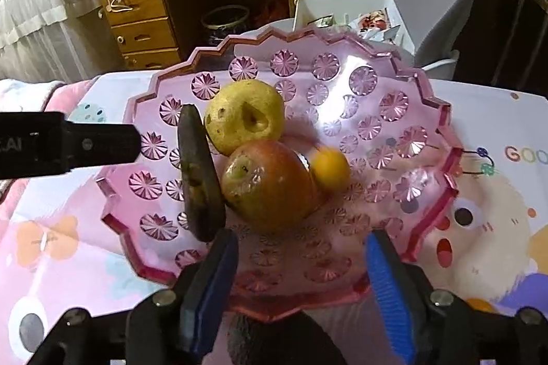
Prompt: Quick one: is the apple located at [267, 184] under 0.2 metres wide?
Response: Yes.

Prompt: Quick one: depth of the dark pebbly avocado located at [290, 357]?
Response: ~0.145 metres.

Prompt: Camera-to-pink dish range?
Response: ~0.300 metres.

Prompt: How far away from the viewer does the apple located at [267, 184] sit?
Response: ~0.212 metres.

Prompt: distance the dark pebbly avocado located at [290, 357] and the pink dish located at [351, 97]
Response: ~0.231 metres.

